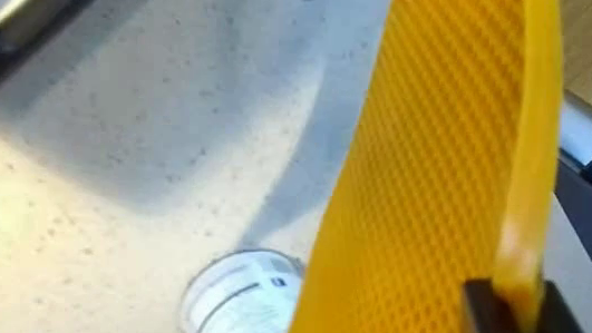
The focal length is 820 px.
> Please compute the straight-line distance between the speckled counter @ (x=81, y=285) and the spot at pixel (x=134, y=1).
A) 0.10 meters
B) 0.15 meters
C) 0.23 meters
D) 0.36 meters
B
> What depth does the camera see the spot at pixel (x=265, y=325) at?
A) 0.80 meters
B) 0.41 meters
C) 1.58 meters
B
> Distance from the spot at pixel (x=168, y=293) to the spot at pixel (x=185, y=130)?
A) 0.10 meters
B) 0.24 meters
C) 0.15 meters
A
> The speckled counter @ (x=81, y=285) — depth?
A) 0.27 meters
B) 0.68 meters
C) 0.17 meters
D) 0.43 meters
D
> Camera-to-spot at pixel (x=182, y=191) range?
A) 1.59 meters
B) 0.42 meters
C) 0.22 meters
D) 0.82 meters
B
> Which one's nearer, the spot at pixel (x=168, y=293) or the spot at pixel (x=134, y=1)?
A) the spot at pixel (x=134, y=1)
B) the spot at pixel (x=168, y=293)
A
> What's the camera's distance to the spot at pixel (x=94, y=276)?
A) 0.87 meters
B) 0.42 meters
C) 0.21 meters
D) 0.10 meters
B
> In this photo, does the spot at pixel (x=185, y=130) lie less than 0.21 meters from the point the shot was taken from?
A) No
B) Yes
A
